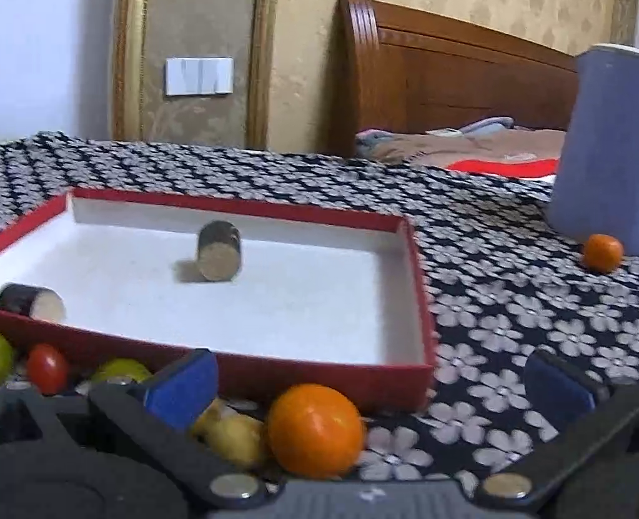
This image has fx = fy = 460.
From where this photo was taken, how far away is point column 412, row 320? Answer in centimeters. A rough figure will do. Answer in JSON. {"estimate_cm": 29}
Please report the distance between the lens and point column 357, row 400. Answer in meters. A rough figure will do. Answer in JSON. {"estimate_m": 0.22}
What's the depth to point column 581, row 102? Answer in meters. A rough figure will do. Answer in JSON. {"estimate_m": 0.46}
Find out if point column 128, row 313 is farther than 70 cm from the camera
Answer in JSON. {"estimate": false}
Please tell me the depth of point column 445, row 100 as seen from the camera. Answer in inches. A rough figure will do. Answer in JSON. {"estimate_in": 57}
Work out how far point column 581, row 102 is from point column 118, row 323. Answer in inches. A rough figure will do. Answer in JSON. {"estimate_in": 20}
